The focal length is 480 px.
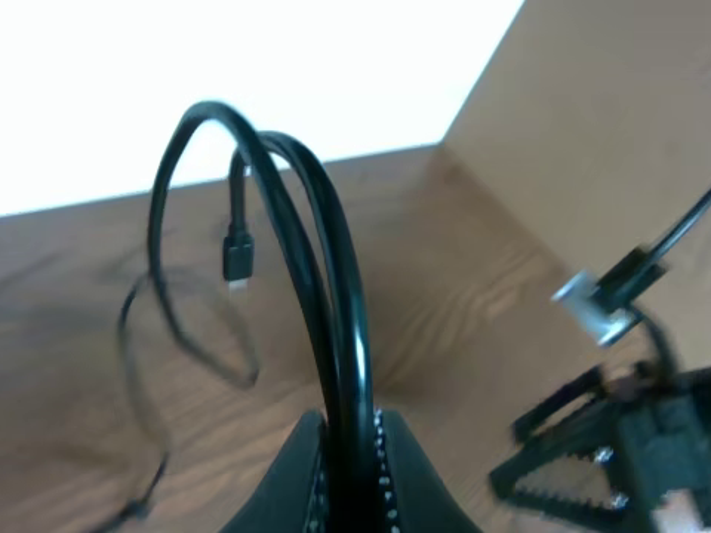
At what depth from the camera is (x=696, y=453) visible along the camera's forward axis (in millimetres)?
217

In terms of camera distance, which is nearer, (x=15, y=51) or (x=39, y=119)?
(x=15, y=51)

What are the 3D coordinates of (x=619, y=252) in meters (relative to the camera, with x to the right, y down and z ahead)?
(0.432, -0.023, 0.784)

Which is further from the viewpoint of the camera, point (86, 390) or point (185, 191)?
point (185, 191)

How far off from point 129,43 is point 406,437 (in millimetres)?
481

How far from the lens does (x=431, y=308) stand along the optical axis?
0.654m

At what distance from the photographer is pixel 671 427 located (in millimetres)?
222

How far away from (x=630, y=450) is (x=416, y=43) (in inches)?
25.27

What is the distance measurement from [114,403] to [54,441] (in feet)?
0.170

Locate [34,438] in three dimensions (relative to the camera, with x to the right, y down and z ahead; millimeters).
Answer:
(-249, 134, 369)

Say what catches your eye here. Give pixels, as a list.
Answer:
- black cable (338, 252)

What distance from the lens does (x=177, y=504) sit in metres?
0.380

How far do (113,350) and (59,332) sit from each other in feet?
0.159

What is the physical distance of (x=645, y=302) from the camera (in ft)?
2.567

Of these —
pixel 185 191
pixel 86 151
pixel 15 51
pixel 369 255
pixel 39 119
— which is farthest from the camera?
pixel 369 255

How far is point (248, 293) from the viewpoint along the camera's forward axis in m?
0.545

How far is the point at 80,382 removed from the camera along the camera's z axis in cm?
41.0

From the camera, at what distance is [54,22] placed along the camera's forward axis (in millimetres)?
388
